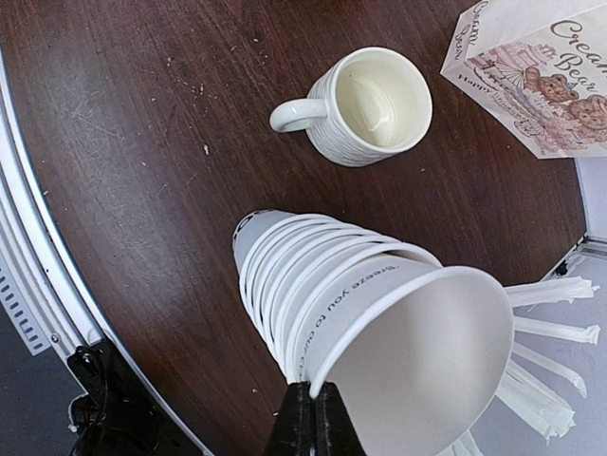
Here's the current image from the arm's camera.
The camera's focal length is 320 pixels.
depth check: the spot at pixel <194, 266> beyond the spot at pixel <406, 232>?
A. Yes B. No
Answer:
B
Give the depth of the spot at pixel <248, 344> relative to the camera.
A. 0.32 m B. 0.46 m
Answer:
A
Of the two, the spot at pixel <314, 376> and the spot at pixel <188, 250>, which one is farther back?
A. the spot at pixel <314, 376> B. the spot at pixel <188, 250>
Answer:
B
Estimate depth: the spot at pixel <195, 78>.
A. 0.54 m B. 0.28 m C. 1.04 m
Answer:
B
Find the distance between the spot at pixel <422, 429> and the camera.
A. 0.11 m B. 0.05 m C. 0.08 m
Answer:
A
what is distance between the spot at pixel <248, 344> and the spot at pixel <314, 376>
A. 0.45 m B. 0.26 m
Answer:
B
